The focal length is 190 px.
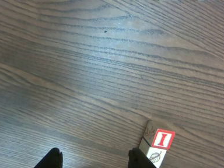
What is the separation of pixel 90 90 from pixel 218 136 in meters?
0.24

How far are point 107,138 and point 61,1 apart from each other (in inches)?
8.11

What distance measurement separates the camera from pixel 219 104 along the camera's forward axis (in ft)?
1.07

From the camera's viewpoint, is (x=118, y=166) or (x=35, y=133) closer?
(x=35, y=133)

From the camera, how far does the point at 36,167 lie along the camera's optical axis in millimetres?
69

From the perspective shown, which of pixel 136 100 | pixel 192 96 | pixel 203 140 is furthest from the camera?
pixel 203 140

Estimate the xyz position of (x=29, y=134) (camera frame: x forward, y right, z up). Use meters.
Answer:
(0.265, -0.121, -0.074)

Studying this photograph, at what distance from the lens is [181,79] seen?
30.1 centimetres

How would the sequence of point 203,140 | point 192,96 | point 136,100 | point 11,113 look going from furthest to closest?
point 203,140 → point 192,96 → point 136,100 → point 11,113

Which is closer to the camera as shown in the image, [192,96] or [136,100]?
[136,100]

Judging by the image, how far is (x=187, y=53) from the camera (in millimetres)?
293

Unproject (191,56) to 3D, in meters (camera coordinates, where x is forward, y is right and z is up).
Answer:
(0.296, 0.117, 0.041)

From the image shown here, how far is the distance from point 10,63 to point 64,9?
0.329 ft

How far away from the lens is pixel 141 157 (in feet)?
0.27

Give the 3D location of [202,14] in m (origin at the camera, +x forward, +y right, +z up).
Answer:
(0.285, 0.126, 0.098)

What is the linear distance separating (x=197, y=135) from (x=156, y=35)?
7.24 inches

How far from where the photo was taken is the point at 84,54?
258mm

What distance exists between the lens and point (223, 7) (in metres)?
0.29

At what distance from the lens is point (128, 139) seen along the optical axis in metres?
0.30

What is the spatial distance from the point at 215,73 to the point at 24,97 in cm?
29.1

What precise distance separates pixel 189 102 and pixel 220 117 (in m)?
0.07

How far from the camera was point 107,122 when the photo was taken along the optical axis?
0.29 meters

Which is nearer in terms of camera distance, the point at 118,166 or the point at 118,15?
the point at 118,15
